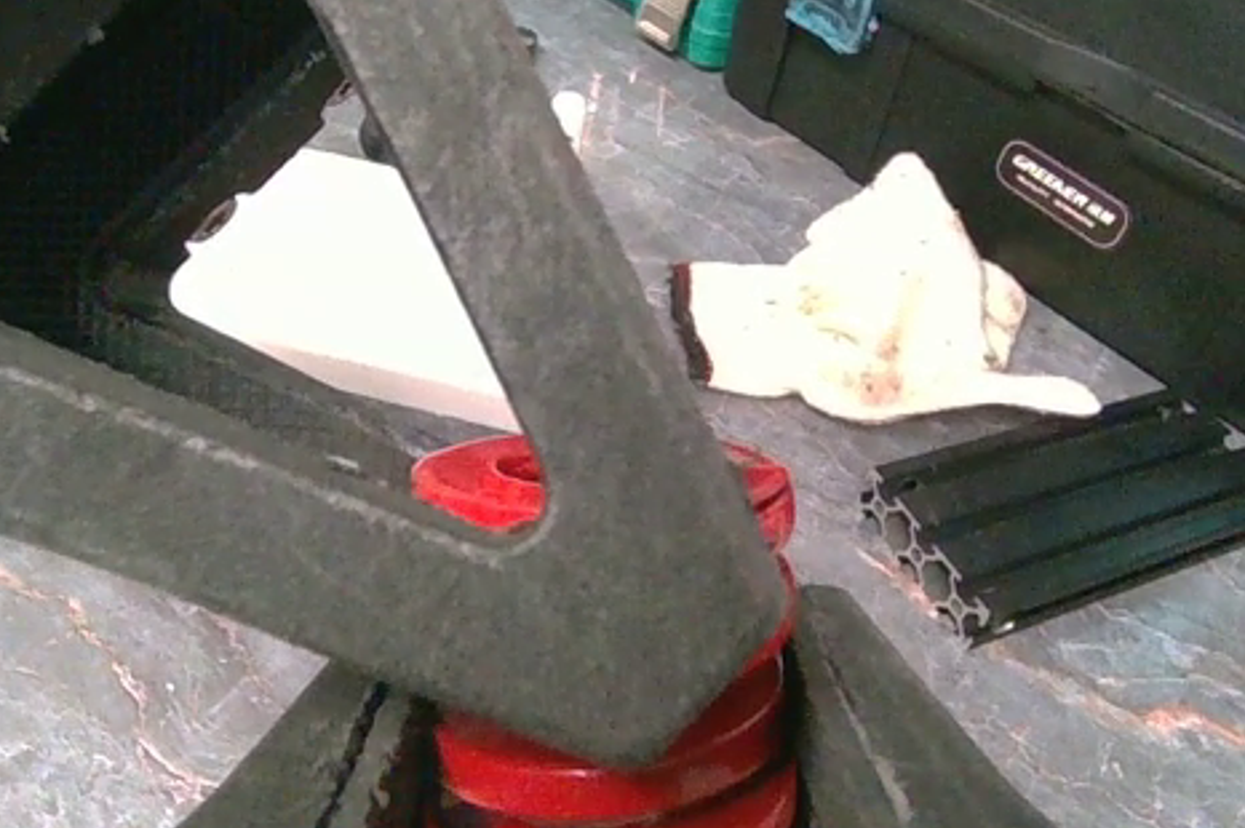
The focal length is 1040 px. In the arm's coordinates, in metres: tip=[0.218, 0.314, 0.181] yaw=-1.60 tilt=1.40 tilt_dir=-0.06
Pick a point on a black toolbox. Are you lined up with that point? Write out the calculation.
Black toolbox: at (1155, 49)
Spot straight below the gripper: (585, 649)
Gap right in the picture ≈ 0.214 m
Gap up in the picture ≈ 0.301 m
Picture right, in the arm's axes = (cos(yaw), sin(yaw)) = (cos(-1.60), sin(-1.60)) = (-0.029, -1.000)
Picture up, in the arm's axes = (-sin(yaw), cos(yaw)) = (1.000, -0.029)
Move = gap right · picture right + gap up · picture up = 0.214 · (-0.029, -1.000) + 0.301 · (1.000, -0.029) = (0.295, -0.223) m
New position = tip + move = (0.218, 0.314) + (0.295, -0.223) = (0.513, 0.091) m
Distance to move = √(0.295² + (-0.223)²) = 0.370 m
Lined up (within 0.02 m)? 0.370 ≥ 0.02, so no
